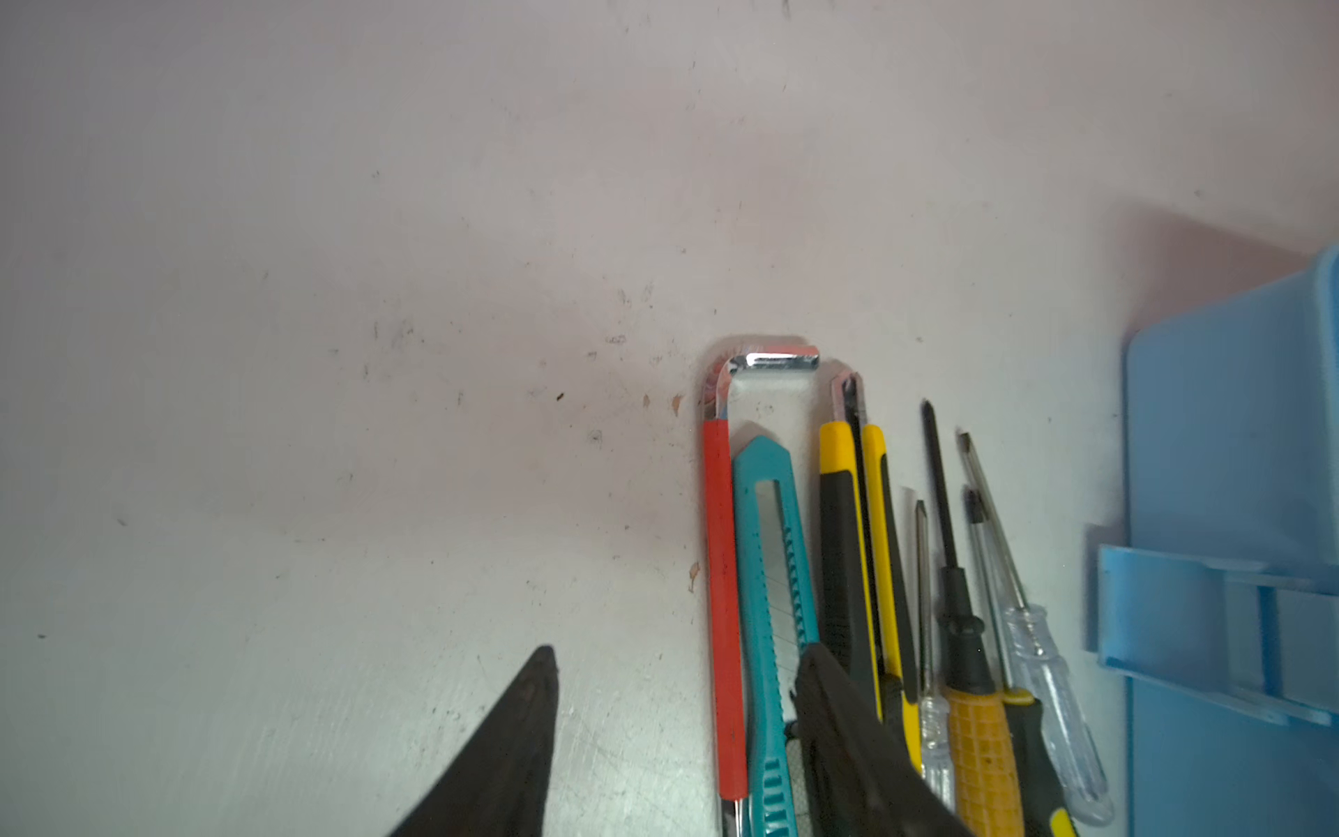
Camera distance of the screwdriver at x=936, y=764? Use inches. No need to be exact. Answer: about 7 inches
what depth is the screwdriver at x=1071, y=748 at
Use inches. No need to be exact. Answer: about 7 inches
